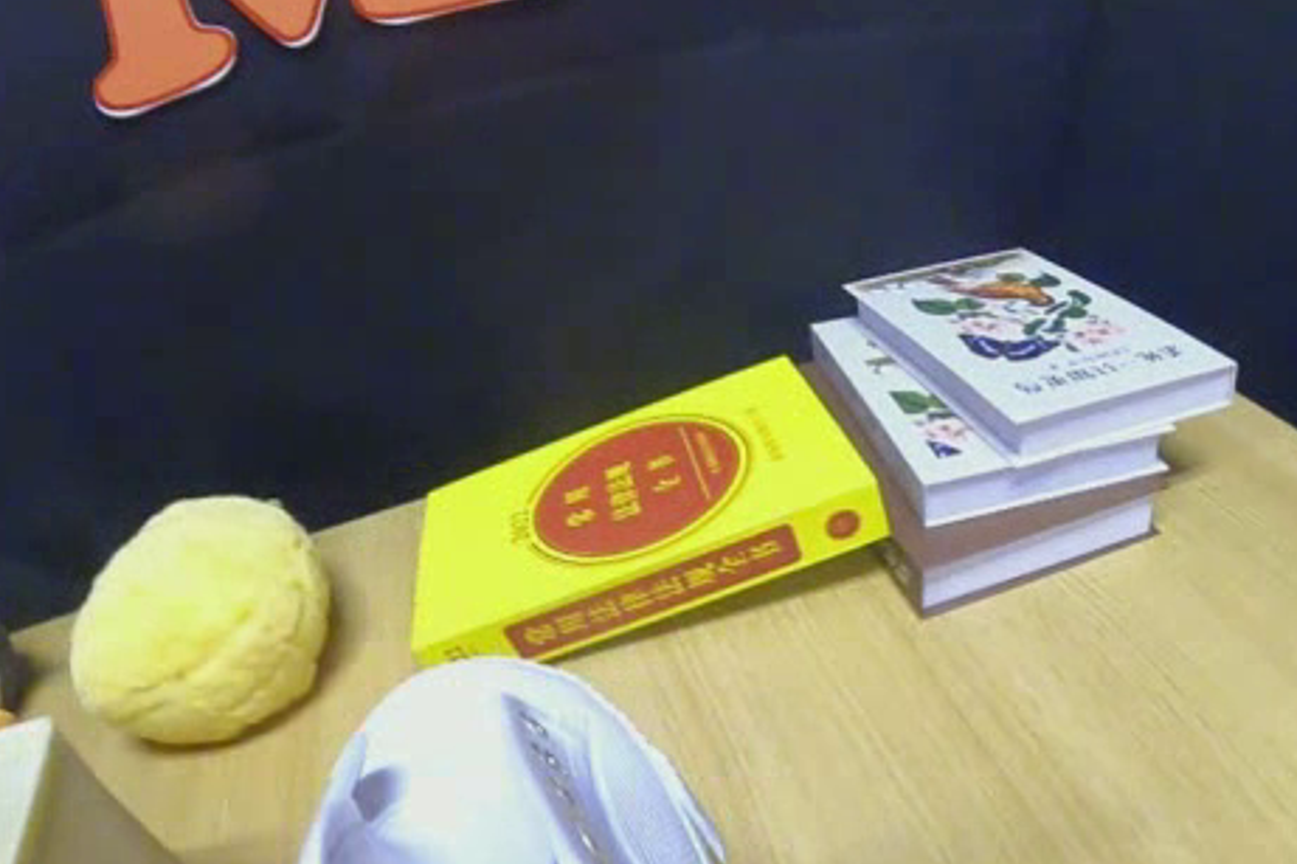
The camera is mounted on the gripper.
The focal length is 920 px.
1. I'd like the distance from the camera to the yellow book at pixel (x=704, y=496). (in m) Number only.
0.499
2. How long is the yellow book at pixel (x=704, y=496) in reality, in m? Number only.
0.264
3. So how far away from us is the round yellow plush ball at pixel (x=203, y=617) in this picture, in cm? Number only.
45.2
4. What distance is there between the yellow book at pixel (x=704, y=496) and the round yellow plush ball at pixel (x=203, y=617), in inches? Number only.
11.2
